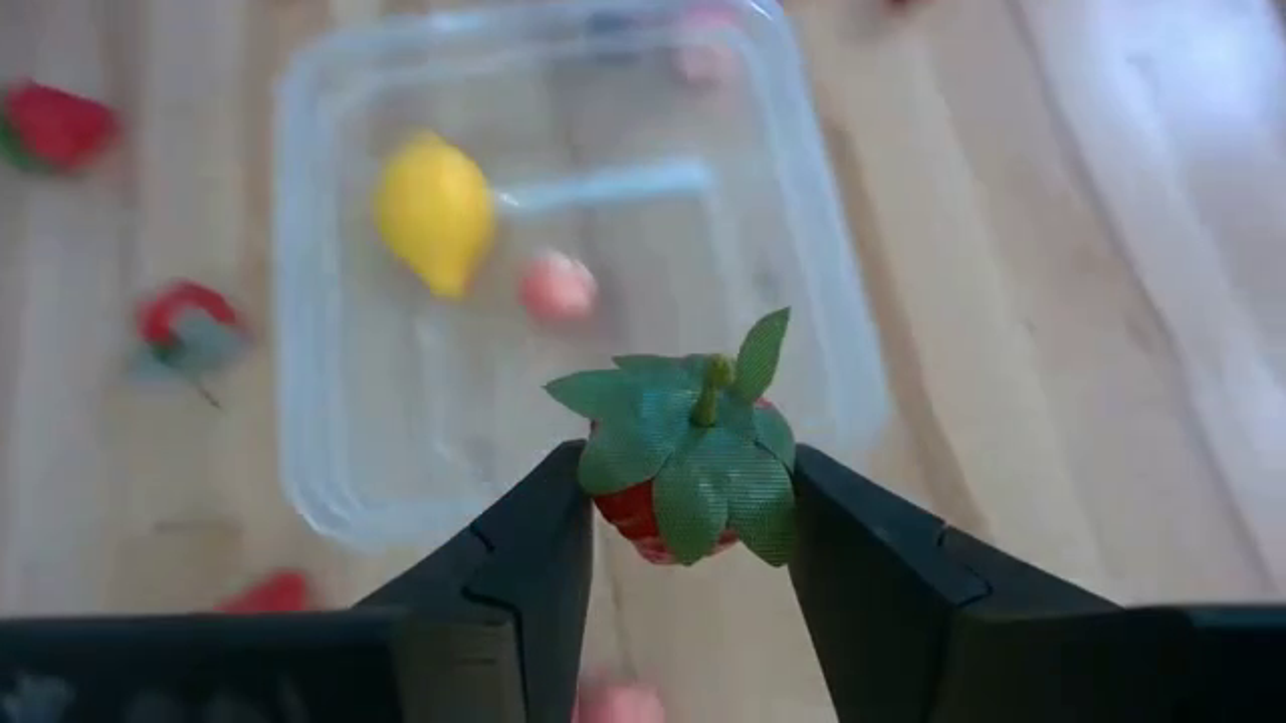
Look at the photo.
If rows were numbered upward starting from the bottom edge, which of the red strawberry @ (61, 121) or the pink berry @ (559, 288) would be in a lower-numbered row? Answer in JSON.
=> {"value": "the pink berry"}
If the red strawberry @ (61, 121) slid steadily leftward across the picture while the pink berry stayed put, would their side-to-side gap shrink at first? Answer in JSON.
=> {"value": "no"}
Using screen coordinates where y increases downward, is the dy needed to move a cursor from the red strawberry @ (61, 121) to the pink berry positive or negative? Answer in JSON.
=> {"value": "positive"}
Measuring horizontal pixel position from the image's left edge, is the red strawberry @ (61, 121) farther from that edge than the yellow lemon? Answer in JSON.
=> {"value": "no"}
